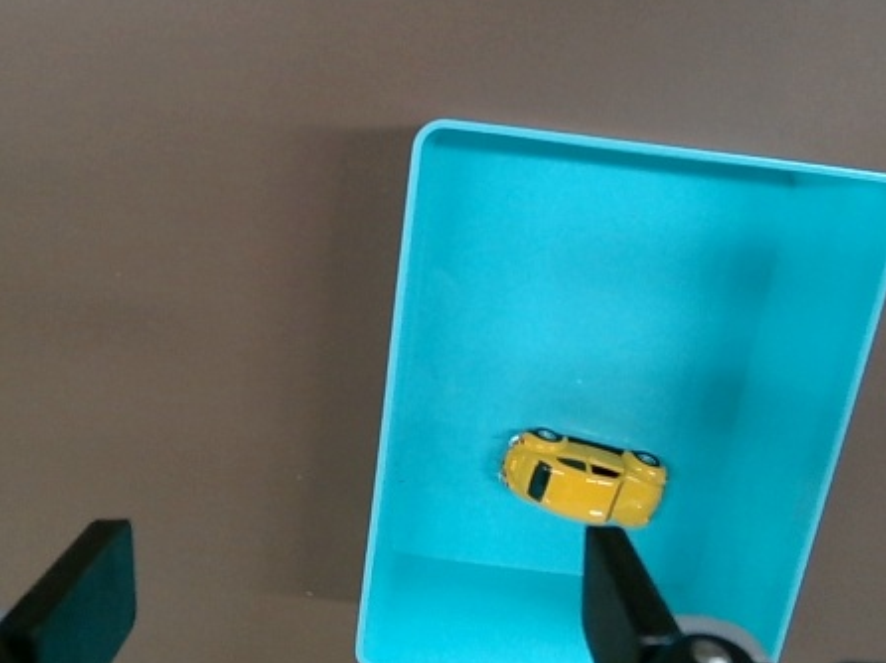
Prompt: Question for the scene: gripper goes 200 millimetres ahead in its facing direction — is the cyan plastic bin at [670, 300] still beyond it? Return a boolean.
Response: True

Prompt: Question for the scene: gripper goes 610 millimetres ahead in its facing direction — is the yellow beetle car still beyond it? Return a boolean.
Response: False

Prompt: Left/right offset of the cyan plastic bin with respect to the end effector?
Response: 176 millimetres to the right.

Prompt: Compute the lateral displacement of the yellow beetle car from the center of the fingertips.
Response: 119 millimetres to the right.

